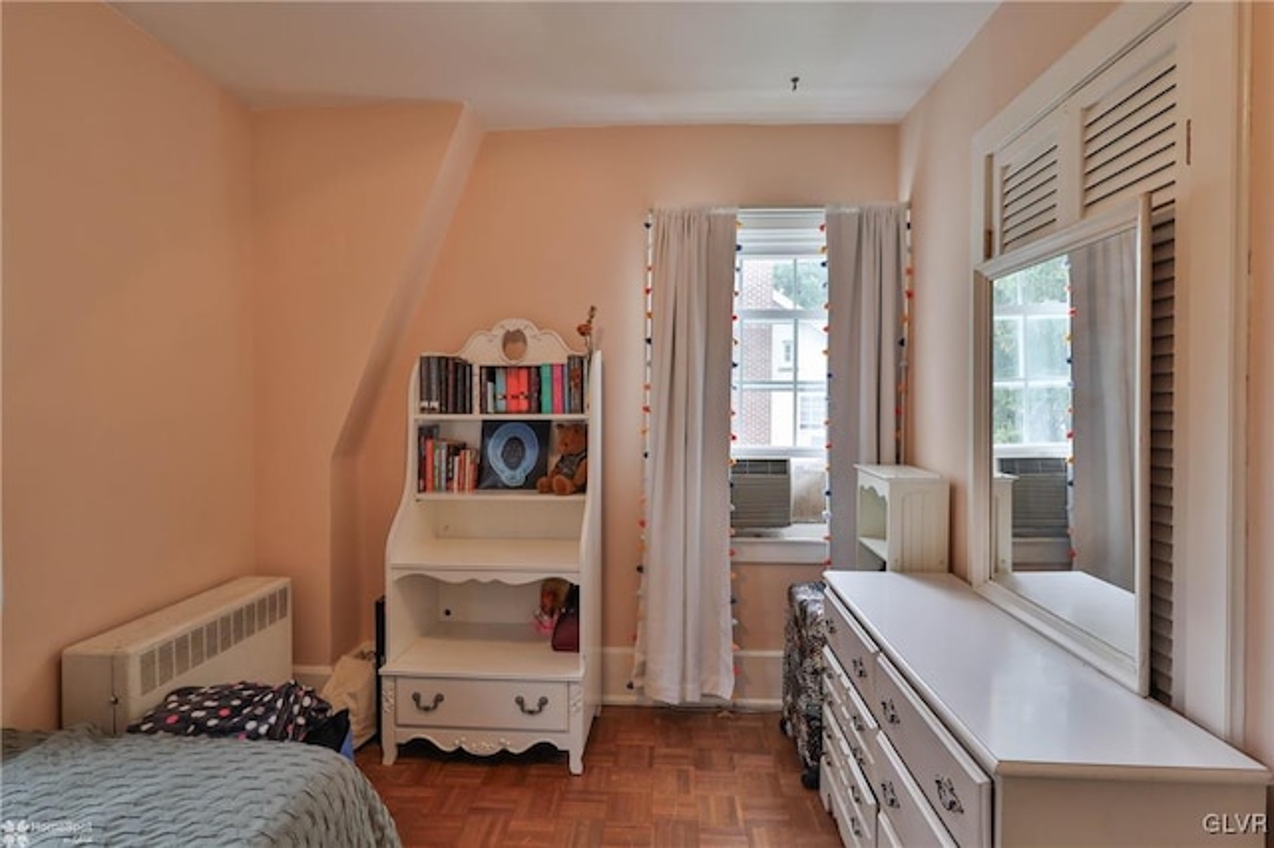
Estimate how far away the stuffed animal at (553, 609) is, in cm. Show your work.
Edge pixels: (559, 578), (541, 633)
Physical size ≈ 25.3 cm
Size in pixels = √((559 − 541)² + (633 − 578)²) = 58 px
Focal length ≈ 600 px
Distance from the camera = focal length × physical size ÷ size in pixels = 600 × 25.3 ÷ 58 = 261.7 cm
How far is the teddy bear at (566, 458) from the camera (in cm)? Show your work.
Edge pixels: (562, 423), (562, 495)
Physical size ≈ 31.8 cm
Size in pixels = 495 − 423 = 72 px
Distance from the camera = focal length × physical size ÷ size in pixels = 600 × 31.8 ÷ 72 = 265.0 cm
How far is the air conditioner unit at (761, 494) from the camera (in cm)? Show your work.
Edge pixels: (761, 458), (761, 528)
Physical size ≈ 32.4 cm
Size in pixels = 528 − 458 = 70 px
Distance from the camera = focal length × physical size ÷ size in pixels = 600 × 32.4 ÷ 70 = 277.7 cm
